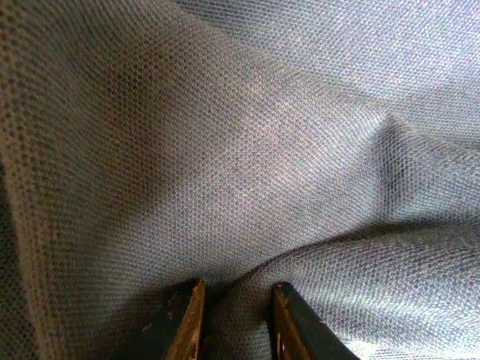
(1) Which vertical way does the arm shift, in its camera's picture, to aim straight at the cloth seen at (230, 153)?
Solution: up
